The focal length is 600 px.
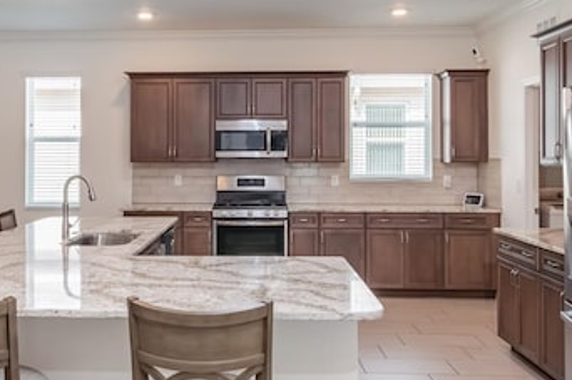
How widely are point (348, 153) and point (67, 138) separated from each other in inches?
124

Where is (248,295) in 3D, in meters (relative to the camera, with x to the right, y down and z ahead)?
(-0.15, 0.40, 2.36)

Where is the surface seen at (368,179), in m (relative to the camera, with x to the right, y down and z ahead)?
(0.88, -0.12, 6.74)

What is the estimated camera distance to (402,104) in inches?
268

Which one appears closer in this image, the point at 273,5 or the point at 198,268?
the point at 198,268

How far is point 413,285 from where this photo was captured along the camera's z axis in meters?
6.35

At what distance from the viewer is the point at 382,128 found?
680 cm

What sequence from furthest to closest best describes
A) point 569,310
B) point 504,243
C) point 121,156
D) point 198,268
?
1. point 121,156
2. point 504,243
3. point 569,310
4. point 198,268

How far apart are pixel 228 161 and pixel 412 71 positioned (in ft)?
7.36

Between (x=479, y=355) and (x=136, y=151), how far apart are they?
3.71m

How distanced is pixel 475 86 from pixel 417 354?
306 cm

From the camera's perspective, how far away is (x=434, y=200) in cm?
679

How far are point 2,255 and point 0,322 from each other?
1342mm

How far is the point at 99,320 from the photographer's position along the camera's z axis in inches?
96.0

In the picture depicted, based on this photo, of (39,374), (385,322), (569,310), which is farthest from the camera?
(385,322)

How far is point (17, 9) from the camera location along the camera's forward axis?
17.0 ft

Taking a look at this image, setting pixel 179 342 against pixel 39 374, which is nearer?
pixel 179 342

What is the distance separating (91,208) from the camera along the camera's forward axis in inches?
256

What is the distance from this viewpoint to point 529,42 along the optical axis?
551 cm

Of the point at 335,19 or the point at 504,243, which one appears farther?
the point at 335,19

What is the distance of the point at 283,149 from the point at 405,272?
5.65 ft

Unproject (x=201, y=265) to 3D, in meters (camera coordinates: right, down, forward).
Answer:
(-0.41, 0.36, 2.90)

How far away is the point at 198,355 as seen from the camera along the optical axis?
186 centimetres
